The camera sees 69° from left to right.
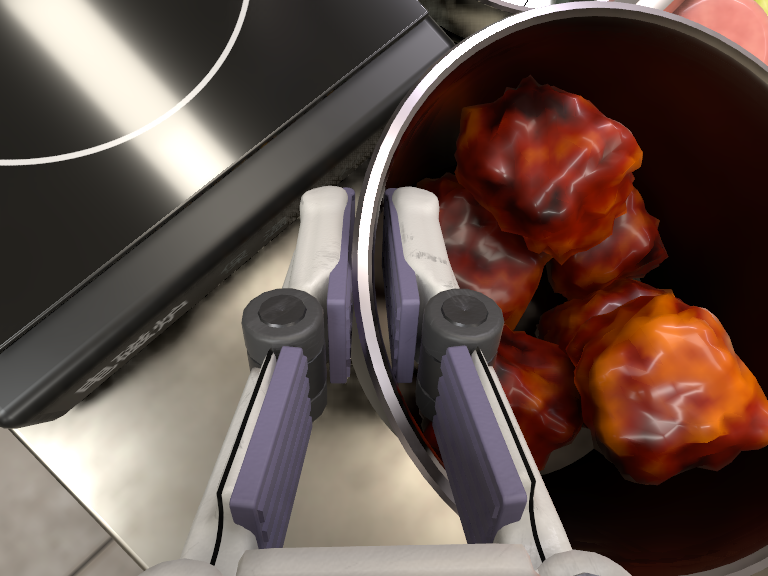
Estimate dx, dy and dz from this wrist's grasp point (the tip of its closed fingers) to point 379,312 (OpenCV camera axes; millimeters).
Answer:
(2, 16, 63)

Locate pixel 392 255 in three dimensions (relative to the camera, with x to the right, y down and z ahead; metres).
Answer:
(0.002, -0.007, 0.121)

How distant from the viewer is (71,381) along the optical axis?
0.675ft

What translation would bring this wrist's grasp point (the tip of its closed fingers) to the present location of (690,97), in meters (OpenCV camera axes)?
(0.092, -0.048, 0.025)

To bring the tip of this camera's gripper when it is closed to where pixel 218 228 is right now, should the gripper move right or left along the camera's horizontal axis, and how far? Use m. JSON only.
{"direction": "left", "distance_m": 0.062}

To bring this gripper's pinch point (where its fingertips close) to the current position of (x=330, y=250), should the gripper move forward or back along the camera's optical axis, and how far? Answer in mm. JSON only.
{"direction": "back", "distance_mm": 19}

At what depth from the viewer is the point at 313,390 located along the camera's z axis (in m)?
0.11

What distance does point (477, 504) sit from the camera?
8.5 cm

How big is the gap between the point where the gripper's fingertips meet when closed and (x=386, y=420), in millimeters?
53

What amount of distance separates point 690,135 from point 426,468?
0.13m

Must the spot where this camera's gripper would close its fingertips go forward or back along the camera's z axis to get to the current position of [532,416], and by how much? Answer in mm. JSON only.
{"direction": "forward", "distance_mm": 21}

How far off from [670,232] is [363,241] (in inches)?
5.44

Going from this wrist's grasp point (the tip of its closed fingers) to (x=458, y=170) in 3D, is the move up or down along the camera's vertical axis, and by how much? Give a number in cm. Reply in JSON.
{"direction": "up", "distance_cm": 2.8}

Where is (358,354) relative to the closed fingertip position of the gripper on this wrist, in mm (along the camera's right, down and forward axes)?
(-4, 26, 23)

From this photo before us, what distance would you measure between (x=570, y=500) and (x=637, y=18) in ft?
0.45

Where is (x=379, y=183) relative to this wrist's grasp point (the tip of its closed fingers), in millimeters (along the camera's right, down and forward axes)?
(2, -16, -16)

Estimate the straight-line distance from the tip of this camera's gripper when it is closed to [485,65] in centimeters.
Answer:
5.8

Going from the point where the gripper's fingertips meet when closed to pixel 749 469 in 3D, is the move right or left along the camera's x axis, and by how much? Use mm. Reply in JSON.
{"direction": "right", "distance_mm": 102}

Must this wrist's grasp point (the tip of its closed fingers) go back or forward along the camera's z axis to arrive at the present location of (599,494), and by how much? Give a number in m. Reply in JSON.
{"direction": "forward", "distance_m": 0.038}

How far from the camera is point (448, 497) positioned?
11.1cm
